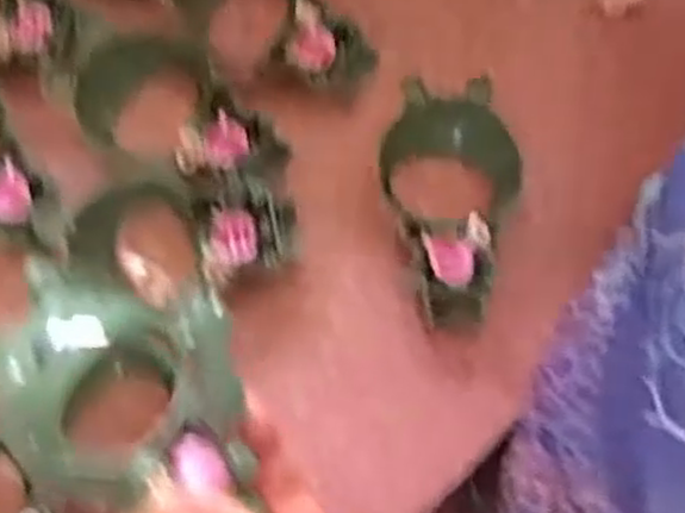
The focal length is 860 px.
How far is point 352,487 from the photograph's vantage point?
1.116 ft

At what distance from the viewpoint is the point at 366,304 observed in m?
0.360

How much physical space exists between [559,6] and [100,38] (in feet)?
0.709

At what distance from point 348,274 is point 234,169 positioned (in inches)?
2.55

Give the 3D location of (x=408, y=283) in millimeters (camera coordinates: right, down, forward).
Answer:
(27, 12, 367)

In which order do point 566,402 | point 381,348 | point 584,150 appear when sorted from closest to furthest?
point 566,402
point 381,348
point 584,150

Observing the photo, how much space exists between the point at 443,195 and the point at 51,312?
0.635ft

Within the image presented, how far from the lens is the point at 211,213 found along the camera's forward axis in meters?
0.349

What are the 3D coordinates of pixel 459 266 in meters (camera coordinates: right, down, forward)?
(0.047, 0.004, 0.359)

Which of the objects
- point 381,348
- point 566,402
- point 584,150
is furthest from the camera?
point 584,150

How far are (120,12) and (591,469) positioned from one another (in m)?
0.263

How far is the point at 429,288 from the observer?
0.346 meters

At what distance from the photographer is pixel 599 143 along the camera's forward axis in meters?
0.419

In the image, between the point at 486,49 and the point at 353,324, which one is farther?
the point at 486,49

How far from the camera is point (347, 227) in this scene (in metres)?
0.366

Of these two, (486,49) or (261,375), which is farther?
(486,49)

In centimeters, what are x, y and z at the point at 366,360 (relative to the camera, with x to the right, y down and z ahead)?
(1.0, 4.3, 35.5)

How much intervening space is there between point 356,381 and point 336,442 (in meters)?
0.026

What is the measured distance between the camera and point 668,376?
259 millimetres

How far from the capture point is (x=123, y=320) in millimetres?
253

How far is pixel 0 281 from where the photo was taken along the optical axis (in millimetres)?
356

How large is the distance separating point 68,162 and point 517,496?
0.231m
